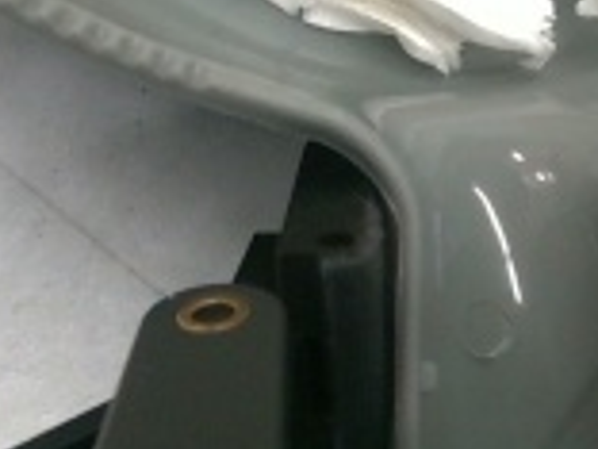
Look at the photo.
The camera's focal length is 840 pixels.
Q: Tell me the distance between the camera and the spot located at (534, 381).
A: 8.4 centimetres
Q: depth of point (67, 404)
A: 10.4 centimetres
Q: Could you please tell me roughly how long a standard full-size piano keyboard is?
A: A standard full-size piano keyboard is roughly 1.2 metres long.
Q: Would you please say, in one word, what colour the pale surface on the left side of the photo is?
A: Grey
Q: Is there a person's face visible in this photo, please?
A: No, there is no face visible in this photo.
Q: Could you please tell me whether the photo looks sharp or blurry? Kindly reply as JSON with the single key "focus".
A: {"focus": "blurry"}
